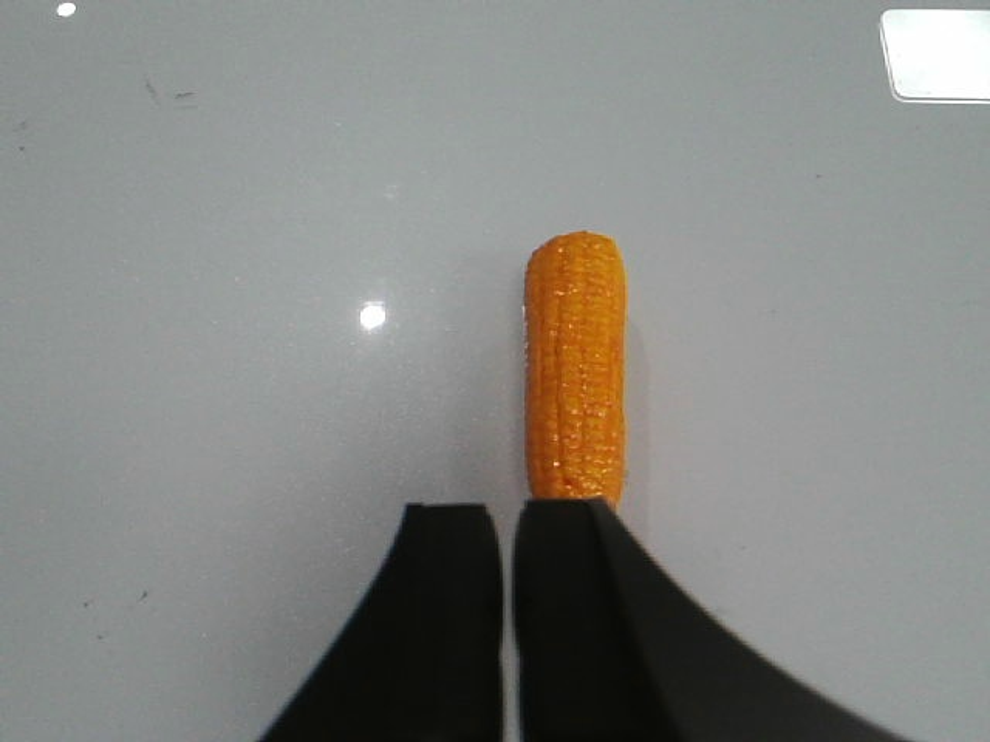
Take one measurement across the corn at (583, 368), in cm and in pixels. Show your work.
Actual size ≈ 3.8 cm
Endpoints: (527, 368), (623, 369)
Size in pixels = √((623 - 527)² + (369 - 368)²) = 96 px
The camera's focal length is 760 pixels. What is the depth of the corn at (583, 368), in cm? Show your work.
Depth = focal length × actual size / size in pixels = 760 × 3.8 / 96 = 30.1 cm
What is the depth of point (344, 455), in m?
0.333
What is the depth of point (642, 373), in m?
0.343
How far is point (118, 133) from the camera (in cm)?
43.1
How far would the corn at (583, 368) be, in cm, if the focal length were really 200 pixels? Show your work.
Depth = focal length × actual size / size in pixels = 200 × 3.8 / 96 = 7.9 cm
